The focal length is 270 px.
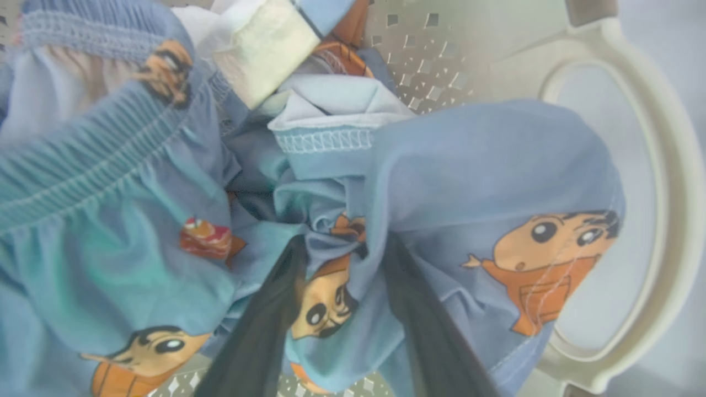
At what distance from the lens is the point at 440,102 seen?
0.737 ft
